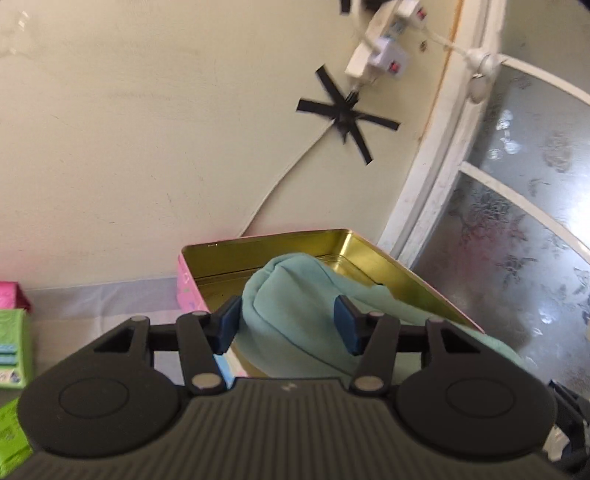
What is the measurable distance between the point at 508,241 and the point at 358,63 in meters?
0.435

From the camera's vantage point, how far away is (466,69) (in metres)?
0.395

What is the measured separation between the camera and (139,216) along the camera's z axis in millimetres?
290

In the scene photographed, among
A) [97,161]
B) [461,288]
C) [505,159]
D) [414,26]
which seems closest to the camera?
[97,161]

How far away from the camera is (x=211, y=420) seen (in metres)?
0.047

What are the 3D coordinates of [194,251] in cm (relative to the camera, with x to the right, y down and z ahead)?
(-11.0, 1.7, 31.2)

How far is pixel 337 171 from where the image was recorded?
0.427 metres

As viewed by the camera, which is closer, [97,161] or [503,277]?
[97,161]

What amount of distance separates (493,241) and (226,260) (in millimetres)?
507

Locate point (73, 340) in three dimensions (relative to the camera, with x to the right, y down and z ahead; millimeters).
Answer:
(-220, 106, 204)

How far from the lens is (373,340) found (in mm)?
81

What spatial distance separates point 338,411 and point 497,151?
592mm

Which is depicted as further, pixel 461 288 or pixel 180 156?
pixel 461 288

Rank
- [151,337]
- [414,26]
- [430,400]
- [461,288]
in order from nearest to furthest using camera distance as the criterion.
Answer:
[430,400]
[151,337]
[414,26]
[461,288]

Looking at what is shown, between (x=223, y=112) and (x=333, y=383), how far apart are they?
0.959ft

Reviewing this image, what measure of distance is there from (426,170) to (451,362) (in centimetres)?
54.3

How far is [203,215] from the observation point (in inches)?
13.34

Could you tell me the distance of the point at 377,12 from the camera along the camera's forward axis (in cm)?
26.4

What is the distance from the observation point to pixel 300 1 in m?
0.237

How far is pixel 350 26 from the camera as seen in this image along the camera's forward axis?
0.288 meters

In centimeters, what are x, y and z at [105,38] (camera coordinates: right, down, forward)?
(-17.1, -18.7, 16.3)

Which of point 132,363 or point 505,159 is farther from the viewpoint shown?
point 505,159

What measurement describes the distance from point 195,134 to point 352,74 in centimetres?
21.8
